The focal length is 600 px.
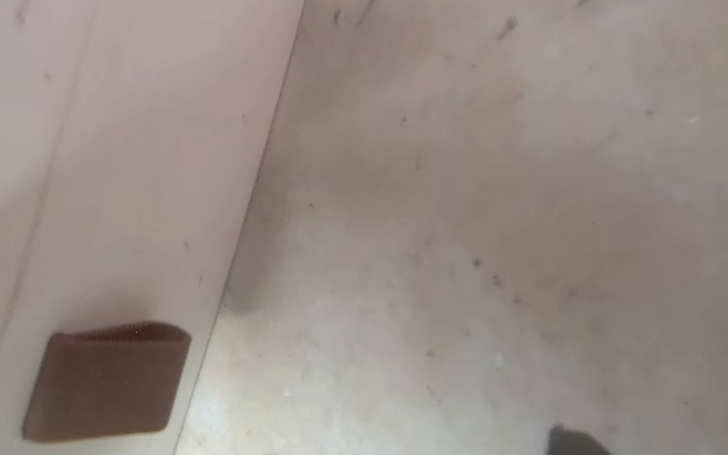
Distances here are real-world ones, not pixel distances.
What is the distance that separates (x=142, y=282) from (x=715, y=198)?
0.12m

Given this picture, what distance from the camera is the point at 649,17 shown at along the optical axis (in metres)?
0.14

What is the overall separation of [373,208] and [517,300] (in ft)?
0.13

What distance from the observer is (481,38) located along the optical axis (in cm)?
15.4

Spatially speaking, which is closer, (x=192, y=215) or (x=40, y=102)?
(x=40, y=102)

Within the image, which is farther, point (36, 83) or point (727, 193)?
point (727, 193)

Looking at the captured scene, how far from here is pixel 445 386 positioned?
15.4 cm

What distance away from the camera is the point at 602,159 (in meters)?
0.15

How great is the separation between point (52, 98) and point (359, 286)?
0.297 feet

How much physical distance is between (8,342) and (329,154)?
0.299 ft

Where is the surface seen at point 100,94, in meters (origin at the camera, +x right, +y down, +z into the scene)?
(-0.049, -0.023, 0.105)

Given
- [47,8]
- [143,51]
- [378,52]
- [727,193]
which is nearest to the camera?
[47,8]

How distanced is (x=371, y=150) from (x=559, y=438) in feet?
0.26

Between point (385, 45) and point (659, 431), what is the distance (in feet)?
0.33

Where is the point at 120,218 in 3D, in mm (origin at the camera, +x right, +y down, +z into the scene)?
(-51, -2, 121)

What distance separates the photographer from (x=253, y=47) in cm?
14.9

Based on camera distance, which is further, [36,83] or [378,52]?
[378,52]

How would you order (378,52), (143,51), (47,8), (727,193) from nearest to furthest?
1. (47,8)
2. (143,51)
3. (727,193)
4. (378,52)

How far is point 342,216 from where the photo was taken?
16.2 cm

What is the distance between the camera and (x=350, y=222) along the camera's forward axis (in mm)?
162

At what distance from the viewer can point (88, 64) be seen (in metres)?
0.10

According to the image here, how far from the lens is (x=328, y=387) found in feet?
0.53

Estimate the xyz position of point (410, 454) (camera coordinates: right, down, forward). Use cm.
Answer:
(0.9, 4.9, 15.6)
